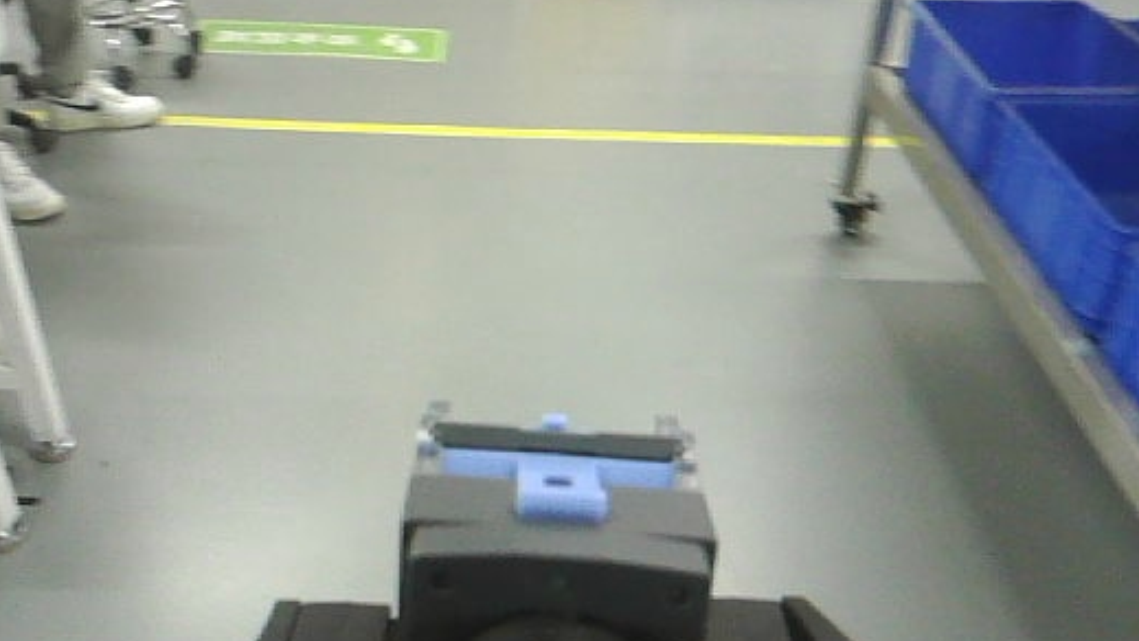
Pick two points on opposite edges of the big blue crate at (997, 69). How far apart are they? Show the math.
Actual size: about 37.7 cm
Edge pixels: (918, 103), (1114, 20)
Size in pixels = sqrt((1114 - 918)^2 + (103 - 20)^2) = 213 px
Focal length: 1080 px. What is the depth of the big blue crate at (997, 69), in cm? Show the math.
Depth = focal length * actual size / size in pixels = 1080 * 37.7 / 213 = 191.2 cm
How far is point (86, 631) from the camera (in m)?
1.487
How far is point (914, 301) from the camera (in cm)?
224.9
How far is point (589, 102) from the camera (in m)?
3.030
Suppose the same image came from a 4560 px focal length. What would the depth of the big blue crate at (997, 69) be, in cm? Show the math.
Depth = focal length * actual size / size in pixels = 4560 * 37.7 / 213 = 807.1 cm
